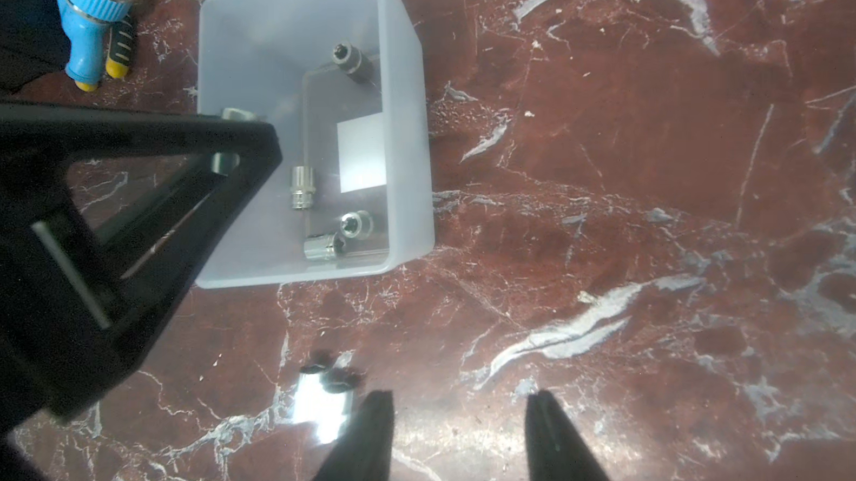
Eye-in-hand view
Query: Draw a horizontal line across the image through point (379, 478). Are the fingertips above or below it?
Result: Above.
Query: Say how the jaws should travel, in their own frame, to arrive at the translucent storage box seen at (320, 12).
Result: Left 8.0 centimeters, up 8.4 centimeters and forward 17.0 centimeters.
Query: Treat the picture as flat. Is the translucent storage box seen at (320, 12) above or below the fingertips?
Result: Above.
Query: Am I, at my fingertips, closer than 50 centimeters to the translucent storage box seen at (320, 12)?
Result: Yes.
